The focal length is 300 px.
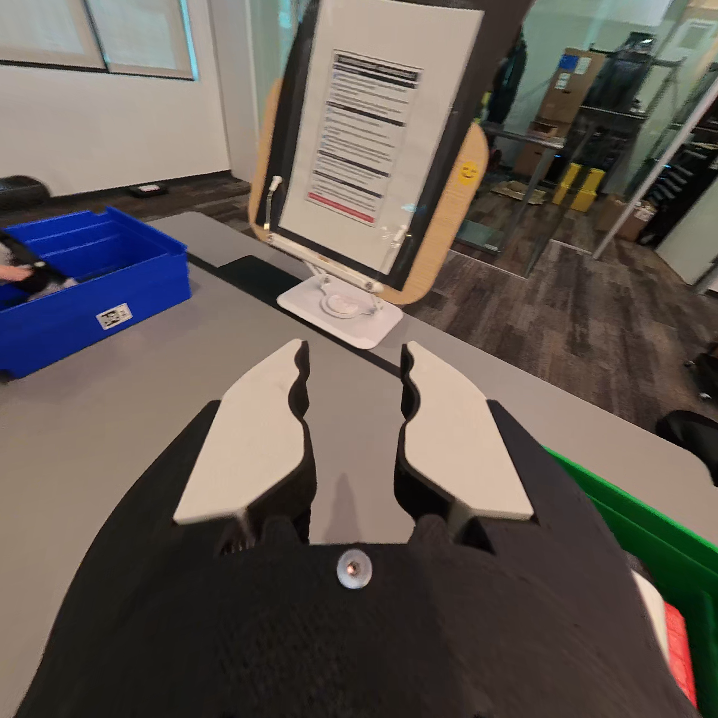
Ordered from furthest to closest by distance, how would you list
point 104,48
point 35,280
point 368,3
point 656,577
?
point 104,48
point 35,280
point 368,3
point 656,577

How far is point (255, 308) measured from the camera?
1.902 feet

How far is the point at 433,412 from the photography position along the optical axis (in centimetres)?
8.8

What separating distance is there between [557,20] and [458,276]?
4707 millimetres

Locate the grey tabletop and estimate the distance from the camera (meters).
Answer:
[97,427], 0.370 meters

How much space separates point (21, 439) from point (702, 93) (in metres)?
6.528

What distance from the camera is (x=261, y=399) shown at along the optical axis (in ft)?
0.305

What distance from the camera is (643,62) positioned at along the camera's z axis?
390.2 centimetres

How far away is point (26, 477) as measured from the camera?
0.320 m

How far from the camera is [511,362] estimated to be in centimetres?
172.6

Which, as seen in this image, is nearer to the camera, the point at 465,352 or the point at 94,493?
the point at 94,493

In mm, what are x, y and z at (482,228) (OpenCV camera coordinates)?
(1305, -1376, 3171)

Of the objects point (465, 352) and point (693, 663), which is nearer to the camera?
point (693, 663)

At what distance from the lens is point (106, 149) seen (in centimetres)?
230.4

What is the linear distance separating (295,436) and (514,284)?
2766mm

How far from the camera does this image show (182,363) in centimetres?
46.0

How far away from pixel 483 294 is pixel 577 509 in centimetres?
241.2

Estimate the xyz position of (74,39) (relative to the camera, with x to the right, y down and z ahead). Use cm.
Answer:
(-187.4, -210.6, 198.5)
